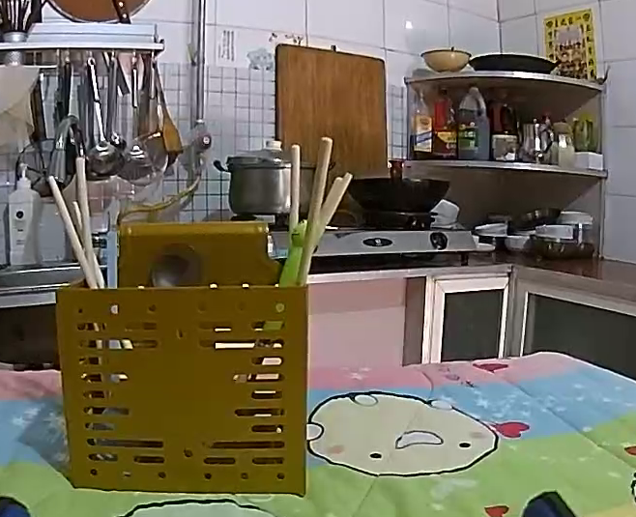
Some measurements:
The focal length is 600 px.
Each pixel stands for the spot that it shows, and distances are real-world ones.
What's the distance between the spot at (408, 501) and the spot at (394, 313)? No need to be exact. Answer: 1.3 meters.
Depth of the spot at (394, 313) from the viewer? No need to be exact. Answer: 1.6 meters.
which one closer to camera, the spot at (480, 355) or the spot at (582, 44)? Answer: The spot at (480, 355).
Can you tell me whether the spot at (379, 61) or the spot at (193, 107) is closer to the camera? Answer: The spot at (193, 107).
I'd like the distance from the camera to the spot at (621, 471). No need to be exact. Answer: 0.3 meters.
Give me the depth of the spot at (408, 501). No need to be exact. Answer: 0.3 meters.
